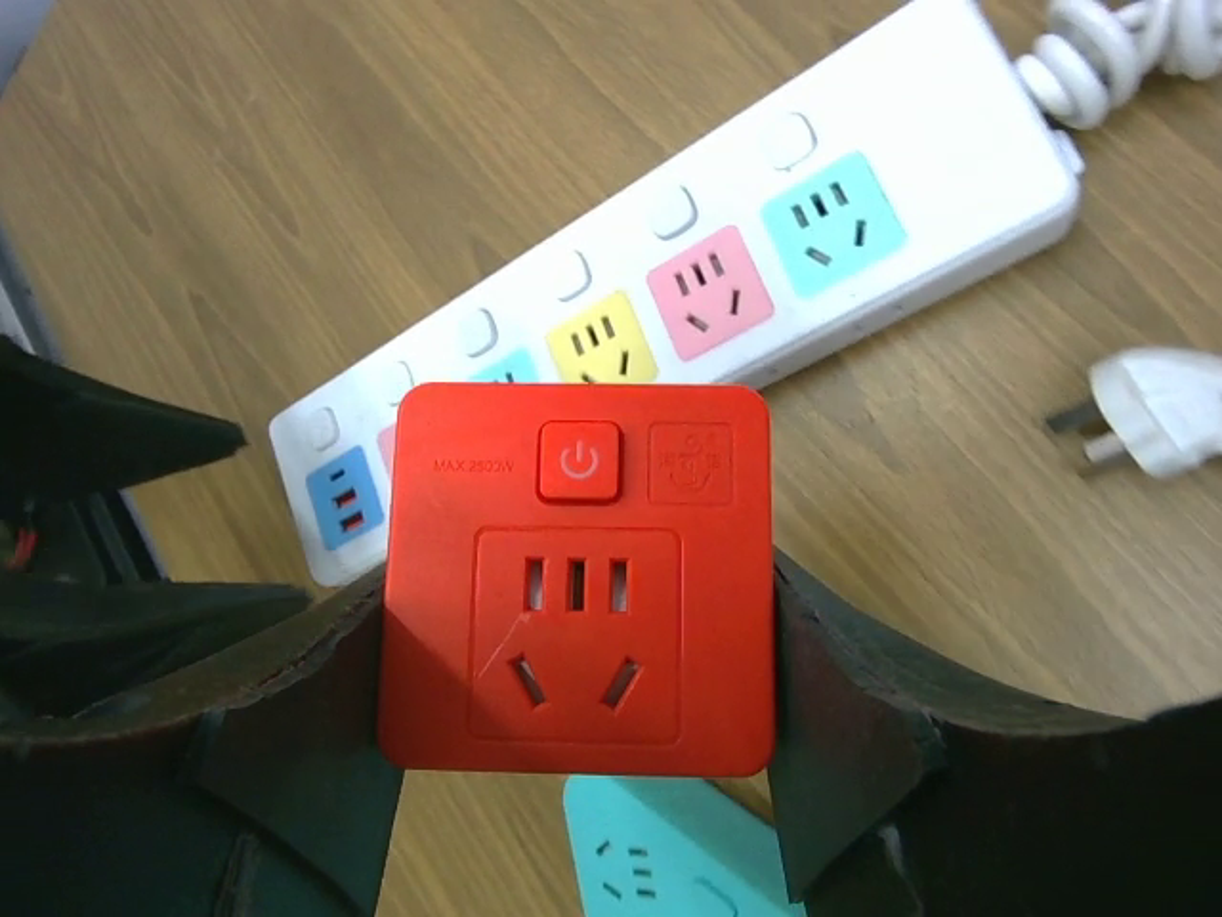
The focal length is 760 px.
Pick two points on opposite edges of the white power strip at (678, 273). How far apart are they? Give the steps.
True span ≈ 29.6 cm
Edges: (280, 473), (1030, 98)
Apparent span = sqrt((1030 - 280)^2 + (473 - 98)^2) = 839 px
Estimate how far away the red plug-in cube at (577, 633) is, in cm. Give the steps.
True span ≈ 5.7 cm
Edges: (575, 770), (581, 386)
Apparent span = sqrt((581 - 575)^2 + (770 - 386)^2) = 384 px
Depth = focal length * true span / apparent span = 760 * 5.7 / 384 = 11.3 cm
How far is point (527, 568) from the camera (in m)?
0.11
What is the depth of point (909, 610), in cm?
23.7
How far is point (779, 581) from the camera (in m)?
0.12
